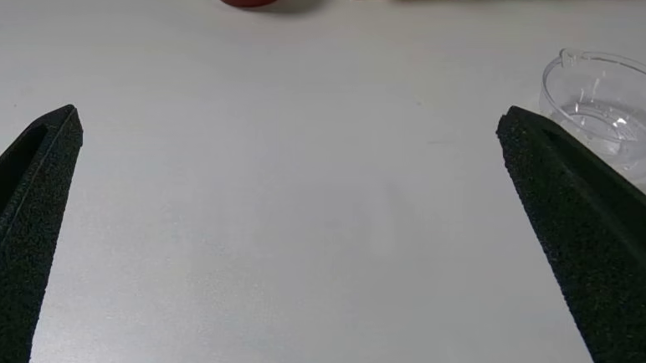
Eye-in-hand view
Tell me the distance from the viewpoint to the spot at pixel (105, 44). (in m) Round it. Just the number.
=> 0.43
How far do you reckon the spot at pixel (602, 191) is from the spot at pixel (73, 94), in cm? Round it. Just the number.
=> 38
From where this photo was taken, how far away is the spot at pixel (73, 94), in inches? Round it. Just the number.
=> 15
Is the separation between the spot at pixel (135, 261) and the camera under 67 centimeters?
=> yes
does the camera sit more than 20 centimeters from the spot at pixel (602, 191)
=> no
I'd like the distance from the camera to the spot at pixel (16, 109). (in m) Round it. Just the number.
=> 0.37
